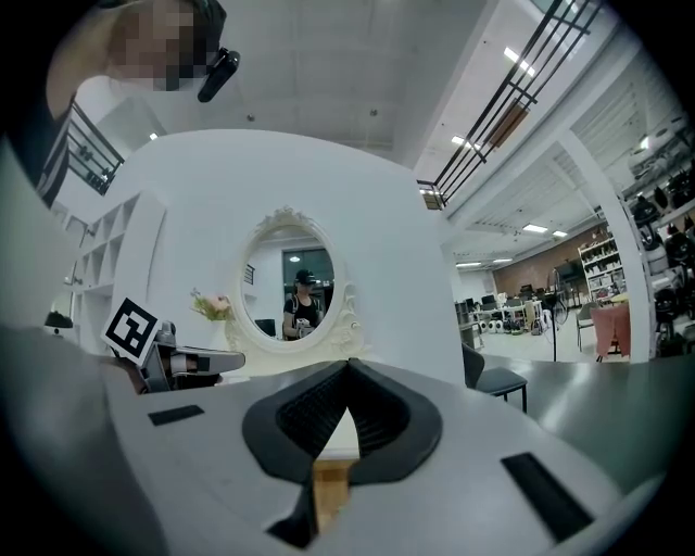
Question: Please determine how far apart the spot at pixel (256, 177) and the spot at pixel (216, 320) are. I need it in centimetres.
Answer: 86.3

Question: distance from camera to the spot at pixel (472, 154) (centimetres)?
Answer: 207.3

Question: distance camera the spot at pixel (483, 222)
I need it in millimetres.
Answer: 2722

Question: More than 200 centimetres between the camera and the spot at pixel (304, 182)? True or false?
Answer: false

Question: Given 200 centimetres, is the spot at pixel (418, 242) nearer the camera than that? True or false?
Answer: true

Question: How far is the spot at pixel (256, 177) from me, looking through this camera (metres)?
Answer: 0.854

